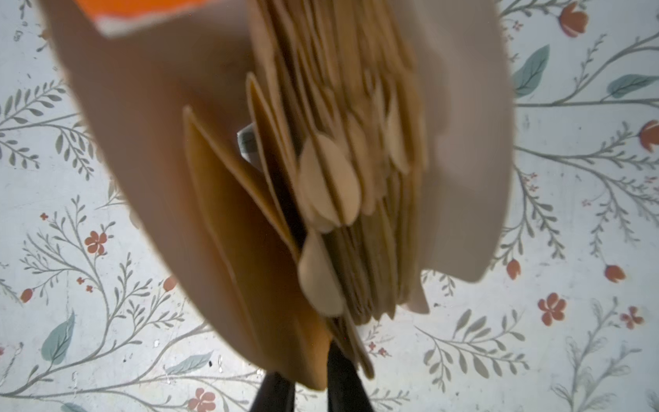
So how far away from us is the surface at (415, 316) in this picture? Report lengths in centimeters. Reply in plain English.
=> The depth of the surface at (415, 316) is 15.6cm.
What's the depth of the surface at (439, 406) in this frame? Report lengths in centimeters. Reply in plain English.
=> The depth of the surface at (439, 406) is 16.0cm.
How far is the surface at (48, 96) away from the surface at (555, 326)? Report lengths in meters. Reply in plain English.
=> The segment joining the surface at (48, 96) and the surface at (555, 326) has a length of 0.315m.
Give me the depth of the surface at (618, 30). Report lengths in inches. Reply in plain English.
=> Measured from the camera, the surface at (618, 30) is 6.0in away.
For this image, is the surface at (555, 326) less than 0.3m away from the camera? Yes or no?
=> Yes
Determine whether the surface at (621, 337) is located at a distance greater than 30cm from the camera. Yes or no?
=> No
